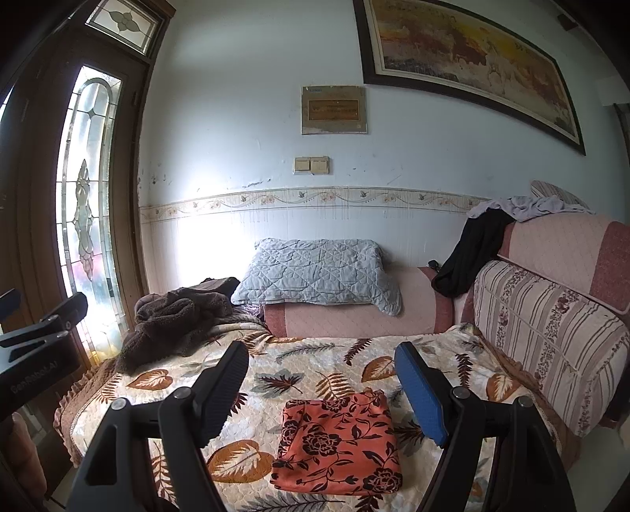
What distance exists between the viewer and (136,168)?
1.036 metres

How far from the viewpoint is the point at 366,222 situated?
1172 mm

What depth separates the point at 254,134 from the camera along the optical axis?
1.081m

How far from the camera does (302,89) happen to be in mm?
994

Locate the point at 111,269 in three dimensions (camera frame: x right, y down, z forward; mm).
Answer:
(-1135, -46, 957)

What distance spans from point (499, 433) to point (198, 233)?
1.434m

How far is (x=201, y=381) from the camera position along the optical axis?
86mm

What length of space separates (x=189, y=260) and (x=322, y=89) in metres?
1.218

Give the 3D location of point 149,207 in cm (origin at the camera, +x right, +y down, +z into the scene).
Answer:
(-107.7, -44.2, 120.8)

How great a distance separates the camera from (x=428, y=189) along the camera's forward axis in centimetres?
110.6

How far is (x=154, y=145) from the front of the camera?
108.9cm

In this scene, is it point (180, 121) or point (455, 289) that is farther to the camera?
point (180, 121)

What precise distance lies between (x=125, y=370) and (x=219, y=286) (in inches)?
23.14

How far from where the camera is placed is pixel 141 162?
106.6 cm

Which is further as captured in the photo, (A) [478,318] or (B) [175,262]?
(B) [175,262]

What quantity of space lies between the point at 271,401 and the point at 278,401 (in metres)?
0.020

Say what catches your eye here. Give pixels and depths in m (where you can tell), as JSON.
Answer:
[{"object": "grey quilted pillow", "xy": [319, 271], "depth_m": 0.933}, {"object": "striped cushion", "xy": [547, 334]}, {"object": "brown fleece garment", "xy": [173, 319], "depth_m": 0.757}, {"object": "leaf-print sofa cover", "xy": [307, 366], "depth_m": 0.755}]
